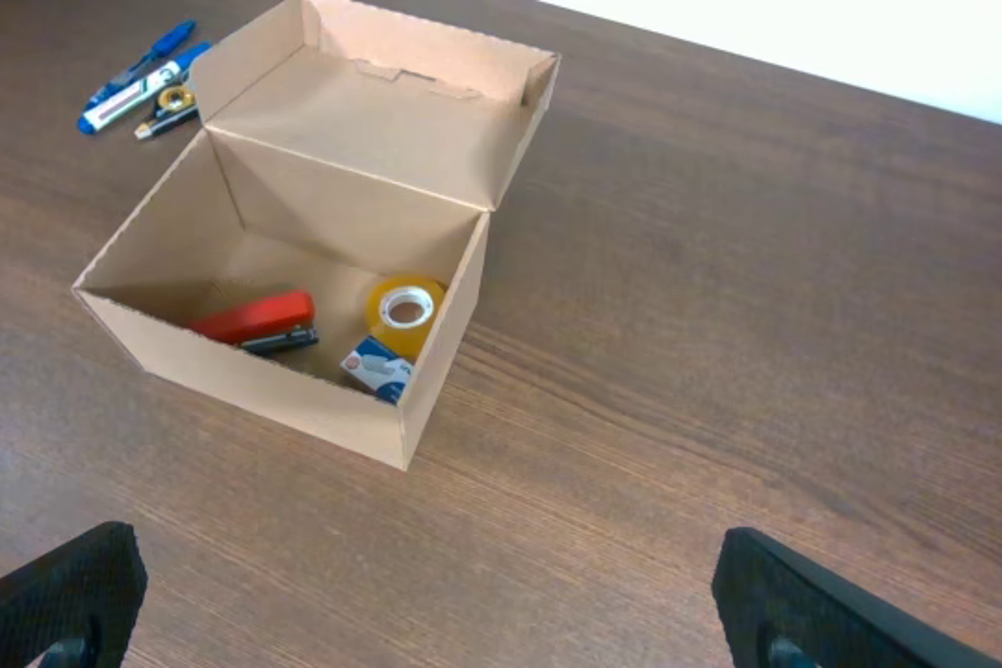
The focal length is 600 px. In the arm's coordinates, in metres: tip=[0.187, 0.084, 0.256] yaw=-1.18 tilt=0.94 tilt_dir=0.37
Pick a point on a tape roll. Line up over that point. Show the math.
Tape roll: at (405, 299)
Going straight down, the gripper lands at: (423, 637)
Gap right in the picture ≈ -0.014 m
Gap up in the picture ≈ 0.209 m
Picture right, in the arm's axes = (cos(yaw), sin(yaw)) = (cos(-1.18), sin(-1.18)) = (0.381, -0.925)
Picture up, in the arm's axes = (-sin(yaw), cos(yaw)) = (0.925, 0.381)
Move = gap right × picture right + gap up × picture up = -0.014 × (0.381, -0.925) + 0.209 × (0.925, 0.381) = (0.188, 0.093) m
Target = tip + move = (0.187, 0.084) + (0.188, 0.093) = (0.375, 0.177) m
Distance to move = √(0.188² + 0.093²) = 0.210 m
Lined up to begin with (within 0.02 m)? 0.210 ≥ 0.02, so no
